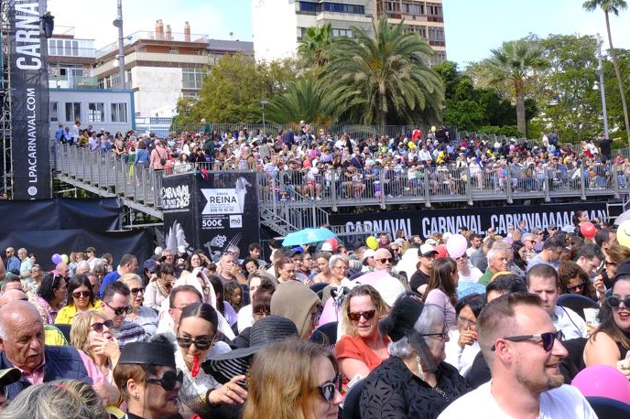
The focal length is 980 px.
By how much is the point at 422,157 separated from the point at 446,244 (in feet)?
63.3

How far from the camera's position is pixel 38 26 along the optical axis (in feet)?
110

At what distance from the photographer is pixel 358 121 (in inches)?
2061

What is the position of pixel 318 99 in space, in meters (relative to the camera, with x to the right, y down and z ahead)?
(0.17, -6.14, 53.97)

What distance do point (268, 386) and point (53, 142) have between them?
34700mm

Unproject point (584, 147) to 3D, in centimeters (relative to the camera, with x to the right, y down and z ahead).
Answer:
(1052, -245, 3846)

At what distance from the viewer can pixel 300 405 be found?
333cm

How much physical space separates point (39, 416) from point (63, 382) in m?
0.19

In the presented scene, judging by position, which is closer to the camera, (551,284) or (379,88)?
(551,284)

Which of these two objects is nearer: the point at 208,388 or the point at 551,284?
the point at 208,388

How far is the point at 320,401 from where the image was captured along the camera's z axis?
3.37 m

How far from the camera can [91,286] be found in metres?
9.43

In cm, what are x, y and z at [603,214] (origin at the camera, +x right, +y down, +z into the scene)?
(931, 12, 3200)

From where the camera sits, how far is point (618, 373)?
203 inches

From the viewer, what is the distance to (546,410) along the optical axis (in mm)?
3728

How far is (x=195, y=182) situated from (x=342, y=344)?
17.0 meters

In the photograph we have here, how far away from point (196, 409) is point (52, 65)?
78.1 metres

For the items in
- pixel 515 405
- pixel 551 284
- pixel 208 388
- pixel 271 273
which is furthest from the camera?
pixel 271 273

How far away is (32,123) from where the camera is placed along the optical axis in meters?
33.3

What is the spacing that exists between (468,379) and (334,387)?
281cm

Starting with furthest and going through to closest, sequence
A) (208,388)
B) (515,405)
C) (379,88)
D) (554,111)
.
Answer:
(554,111) → (379,88) → (208,388) → (515,405)

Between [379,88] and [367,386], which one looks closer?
[367,386]

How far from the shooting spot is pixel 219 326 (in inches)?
246
